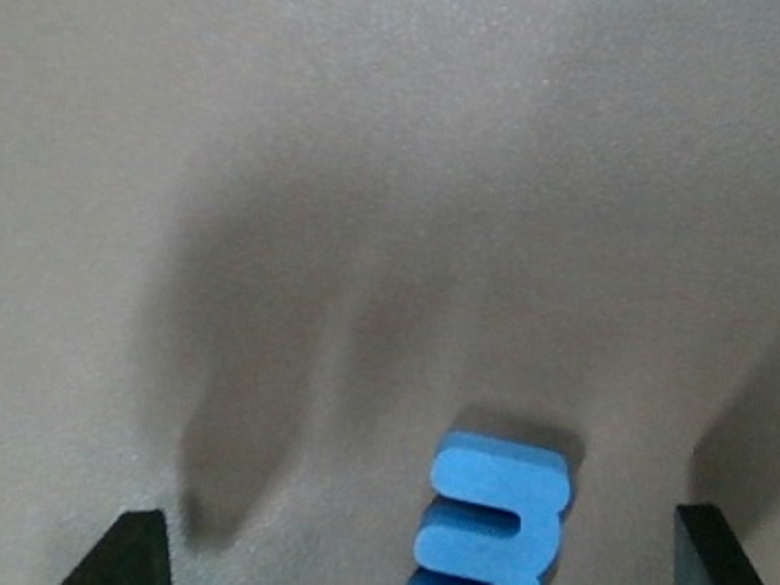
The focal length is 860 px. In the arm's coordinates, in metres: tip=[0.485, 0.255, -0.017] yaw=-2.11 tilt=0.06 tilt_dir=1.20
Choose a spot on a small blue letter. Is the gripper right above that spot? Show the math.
Small blue letter: pixel (484, 548)
Where the gripper would land: (425, 519)
Error right in the image ~ 0.012 m
Error up in the image ~ 0.005 m (as if seen from straight overhead; perspective puts the point's pixel below the landing spot)
Image right, in the arm's axes = (cos(yaw), sin(yaw)) = (cos(-2.11), sin(-2.11)) = (-0.513, -0.858)
Image up, in the arm's axes = (-sin(yaw), cos(yaw)) = (0.858, -0.513)
Move = error right * image right + error up * image up = 0.012 * (-0.513, -0.858) + 0.005 * (0.858, -0.513) = (-0.002, -0.013) m
New position = tip + move = (0.485, 0.255) + (-0.002, -0.013) = (0.483, 0.242) m
Distance to move = sqrt((-0.002)**2 + (-0.013)**2) = 0.013 m
Lined up (within 0.02 m)? 0.013 < 0.02, so yes
